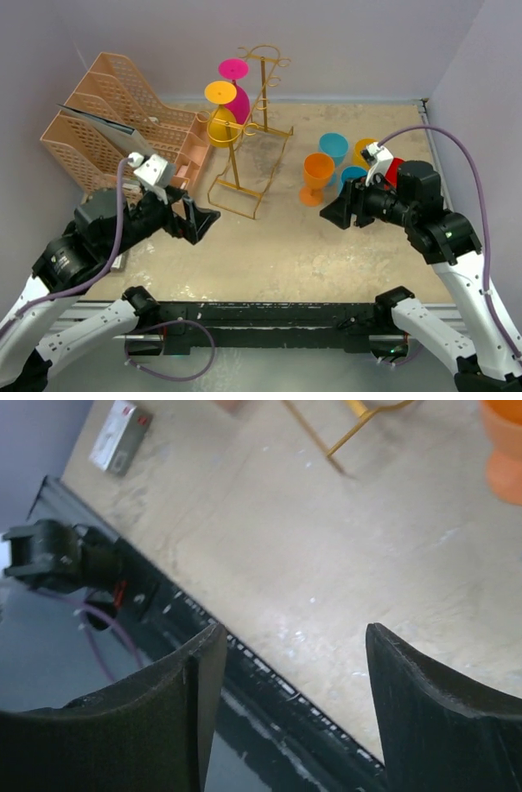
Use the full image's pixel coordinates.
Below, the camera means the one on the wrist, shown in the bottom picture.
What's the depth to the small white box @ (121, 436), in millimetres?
580 mm
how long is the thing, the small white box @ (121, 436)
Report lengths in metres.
0.114 m
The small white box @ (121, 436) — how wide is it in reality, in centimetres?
6.3 cm
